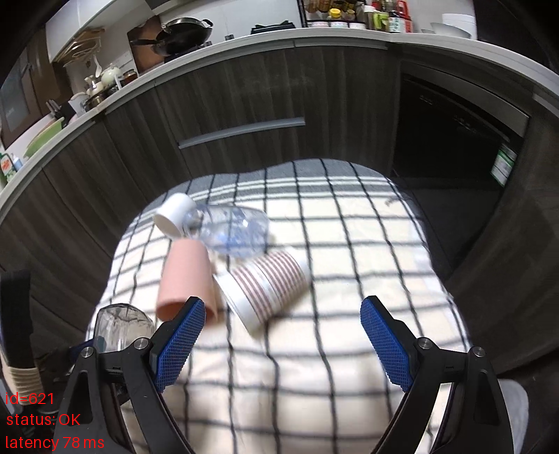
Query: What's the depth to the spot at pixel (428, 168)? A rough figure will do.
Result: The spot at pixel (428, 168) sits about 58 centimeters away.
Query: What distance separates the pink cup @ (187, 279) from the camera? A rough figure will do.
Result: 22 centimeters.
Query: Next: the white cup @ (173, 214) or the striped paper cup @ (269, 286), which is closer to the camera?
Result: The striped paper cup, I think.
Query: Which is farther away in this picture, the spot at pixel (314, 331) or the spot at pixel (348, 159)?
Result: The farther one is the spot at pixel (348, 159).
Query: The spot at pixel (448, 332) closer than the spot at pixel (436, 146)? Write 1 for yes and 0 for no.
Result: 1
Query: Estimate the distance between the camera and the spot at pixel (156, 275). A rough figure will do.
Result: Looks like 31 centimeters.
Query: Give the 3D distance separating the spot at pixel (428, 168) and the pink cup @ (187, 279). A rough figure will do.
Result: That's roughly 75 centimeters.
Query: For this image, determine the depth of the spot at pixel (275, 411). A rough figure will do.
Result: The spot at pixel (275, 411) sits about 17 centimeters away.
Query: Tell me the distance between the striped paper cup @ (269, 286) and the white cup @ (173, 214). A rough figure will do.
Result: About 21 centimeters.
